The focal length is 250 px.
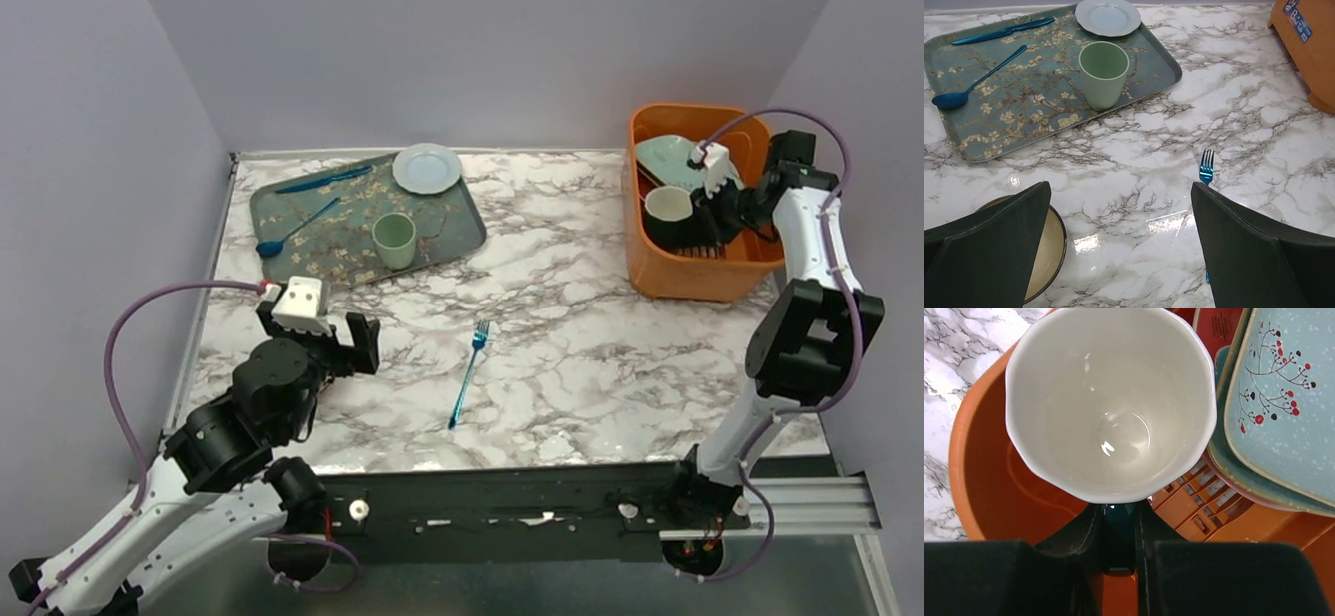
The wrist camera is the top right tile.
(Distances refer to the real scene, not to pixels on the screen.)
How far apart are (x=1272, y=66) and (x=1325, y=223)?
1.204 feet

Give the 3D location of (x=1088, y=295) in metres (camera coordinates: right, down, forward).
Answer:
(-0.058, 0.188, 0.339)

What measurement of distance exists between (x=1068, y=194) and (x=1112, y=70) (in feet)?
0.723

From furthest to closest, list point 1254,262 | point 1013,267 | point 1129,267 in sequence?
point 1129,267
point 1013,267
point 1254,262

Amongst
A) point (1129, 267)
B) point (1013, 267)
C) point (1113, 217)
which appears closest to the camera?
point (1013, 267)

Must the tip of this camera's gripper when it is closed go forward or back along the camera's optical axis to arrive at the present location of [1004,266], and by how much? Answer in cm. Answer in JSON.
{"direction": "back", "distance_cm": 5.2}

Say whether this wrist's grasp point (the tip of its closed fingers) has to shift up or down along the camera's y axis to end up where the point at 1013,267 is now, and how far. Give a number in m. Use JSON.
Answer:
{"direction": "down", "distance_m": 0.028}

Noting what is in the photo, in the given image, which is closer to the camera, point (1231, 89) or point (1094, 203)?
point (1094, 203)

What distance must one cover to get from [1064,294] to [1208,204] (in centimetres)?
29.9

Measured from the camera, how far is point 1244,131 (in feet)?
1.620

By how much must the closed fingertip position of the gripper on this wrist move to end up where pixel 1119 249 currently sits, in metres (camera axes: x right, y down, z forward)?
(-0.012, 0.118, 0.220)

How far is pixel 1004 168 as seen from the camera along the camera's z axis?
40.5cm

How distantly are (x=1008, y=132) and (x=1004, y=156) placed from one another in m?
0.045

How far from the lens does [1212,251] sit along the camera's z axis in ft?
0.372

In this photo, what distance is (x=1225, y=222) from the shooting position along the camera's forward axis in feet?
0.323

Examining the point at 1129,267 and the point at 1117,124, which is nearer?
the point at 1129,267

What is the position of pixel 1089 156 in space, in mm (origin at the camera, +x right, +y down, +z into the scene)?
(-72, -1, 433)

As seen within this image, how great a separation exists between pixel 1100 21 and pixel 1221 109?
13.27 inches

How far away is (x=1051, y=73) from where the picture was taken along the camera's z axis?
49.7cm

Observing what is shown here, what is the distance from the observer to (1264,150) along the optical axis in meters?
0.479

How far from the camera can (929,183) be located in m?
0.381

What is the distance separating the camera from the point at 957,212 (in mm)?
367

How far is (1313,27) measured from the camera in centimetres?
51.0

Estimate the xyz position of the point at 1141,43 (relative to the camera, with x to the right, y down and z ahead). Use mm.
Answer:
(24, -258, 568)

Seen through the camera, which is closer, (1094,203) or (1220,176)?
(1094,203)

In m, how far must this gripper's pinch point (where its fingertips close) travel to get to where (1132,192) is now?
0.266

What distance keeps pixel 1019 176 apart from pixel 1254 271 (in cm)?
39.2
